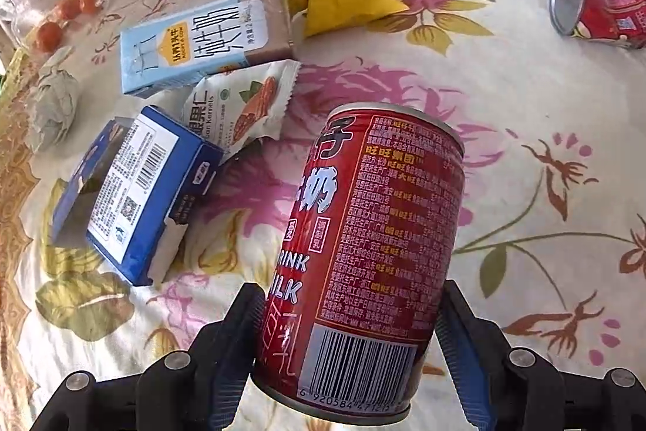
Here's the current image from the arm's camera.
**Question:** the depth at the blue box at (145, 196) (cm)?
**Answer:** I'd say 17.3 cm.

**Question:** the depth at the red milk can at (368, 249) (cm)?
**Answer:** I'd say 8.7 cm.

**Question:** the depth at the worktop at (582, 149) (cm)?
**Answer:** I'd say 18.0 cm.

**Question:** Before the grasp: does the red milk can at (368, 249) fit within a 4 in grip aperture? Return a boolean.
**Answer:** true

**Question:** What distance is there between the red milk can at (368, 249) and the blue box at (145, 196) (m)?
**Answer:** It's about 0.144 m.

